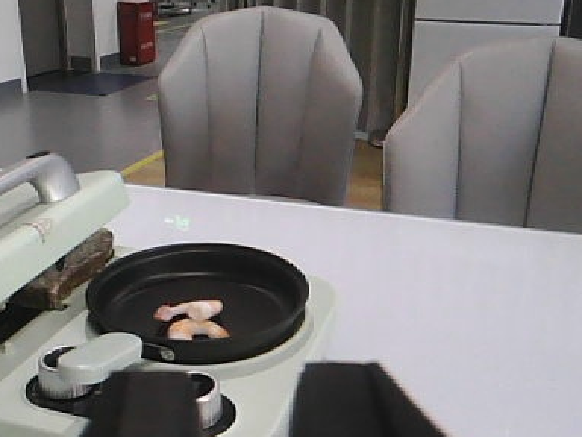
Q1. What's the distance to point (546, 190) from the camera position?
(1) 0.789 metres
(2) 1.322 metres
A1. (2)

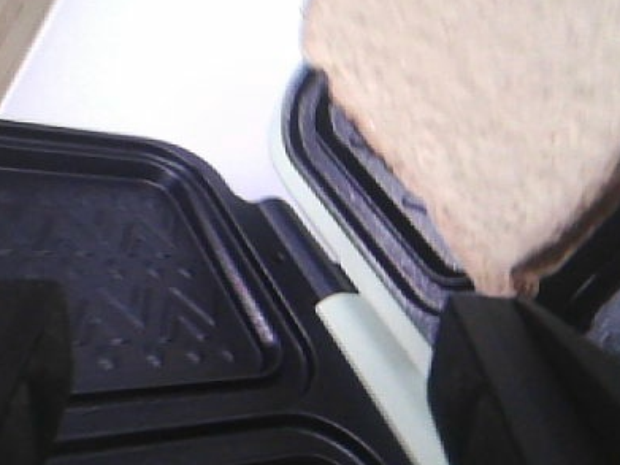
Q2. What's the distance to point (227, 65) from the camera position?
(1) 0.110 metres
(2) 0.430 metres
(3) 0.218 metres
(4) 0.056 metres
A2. (2)

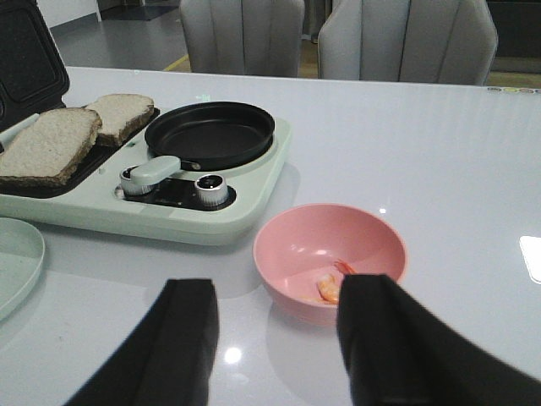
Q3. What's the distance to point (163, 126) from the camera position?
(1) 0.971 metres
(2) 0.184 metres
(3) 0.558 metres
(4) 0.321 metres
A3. (3)

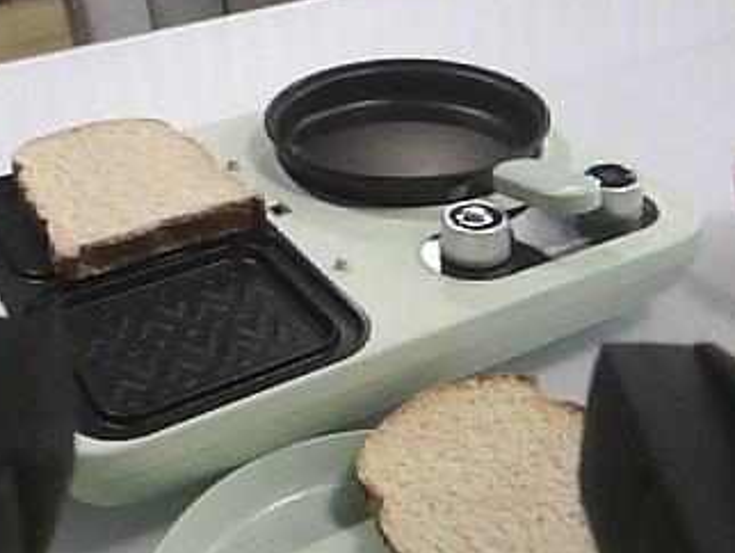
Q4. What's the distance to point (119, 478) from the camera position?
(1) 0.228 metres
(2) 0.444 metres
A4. (2)

